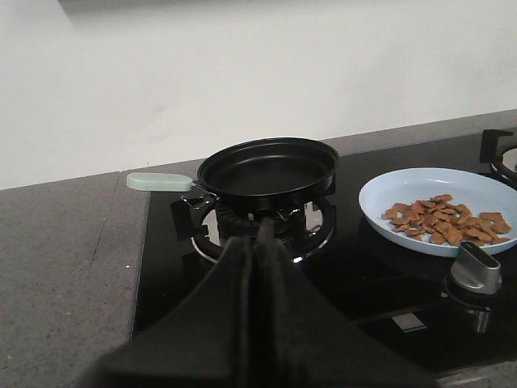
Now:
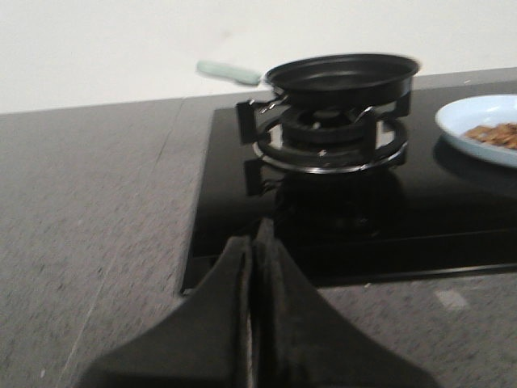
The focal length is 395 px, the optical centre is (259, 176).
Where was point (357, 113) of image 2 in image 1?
[286, 212]
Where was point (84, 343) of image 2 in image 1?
out of view
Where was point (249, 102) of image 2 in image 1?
[183, 199]
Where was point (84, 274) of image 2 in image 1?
out of view
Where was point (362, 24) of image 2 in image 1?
[289, 94]
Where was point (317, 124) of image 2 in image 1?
[251, 214]
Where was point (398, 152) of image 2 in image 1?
[327, 238]
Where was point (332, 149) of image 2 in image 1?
hidden
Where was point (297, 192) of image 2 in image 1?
hidden
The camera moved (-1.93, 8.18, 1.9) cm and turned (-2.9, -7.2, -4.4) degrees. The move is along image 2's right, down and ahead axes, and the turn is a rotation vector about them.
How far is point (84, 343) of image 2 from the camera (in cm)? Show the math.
Match in image 1: out of view, so can't triangulate
Depth ≈ 24.5 cm
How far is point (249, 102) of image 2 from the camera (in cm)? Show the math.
Match in image 1: (183, 199)
Lens distortion: small
With the camera's turn undone = (183, 199) rotated by (2.9, 7.2, 4.4) degrees = (233, 175)
Parallax in y = 175 − 102 = 73 px
Pixels from centre = 175 − 176 = -1 px
Depth = (focal length × move down − pixels from centre × move ahead) ÷ parallax = (395 × 8.18 − (-1) × 1.9) ÷ 73 = (3231.1 − (-1.9)) ÷ 73 = 3233 ÷ 73 = 44.3 cm
